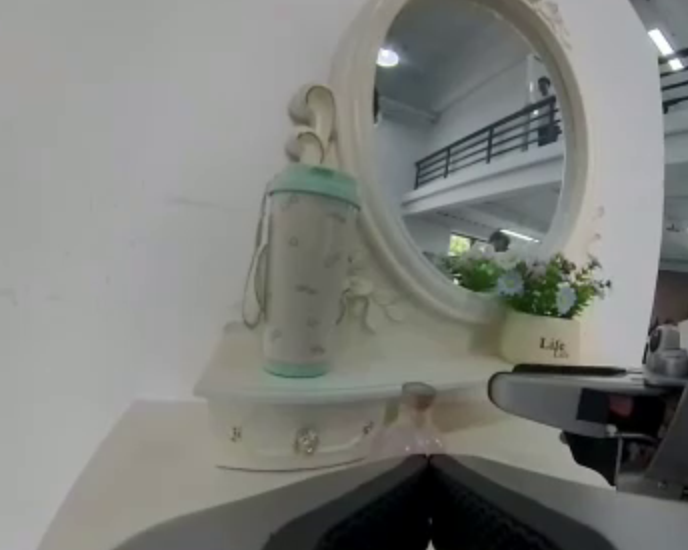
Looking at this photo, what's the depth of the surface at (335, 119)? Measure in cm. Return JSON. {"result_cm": 36.3}
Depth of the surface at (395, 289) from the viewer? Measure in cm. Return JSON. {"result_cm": 40.4}
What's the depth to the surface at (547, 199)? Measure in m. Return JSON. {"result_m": 0.490}
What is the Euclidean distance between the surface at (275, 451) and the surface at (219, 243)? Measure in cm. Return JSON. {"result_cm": 25.0}
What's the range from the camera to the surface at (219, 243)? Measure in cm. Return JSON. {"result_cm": 38.3}
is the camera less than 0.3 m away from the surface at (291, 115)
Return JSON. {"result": false}
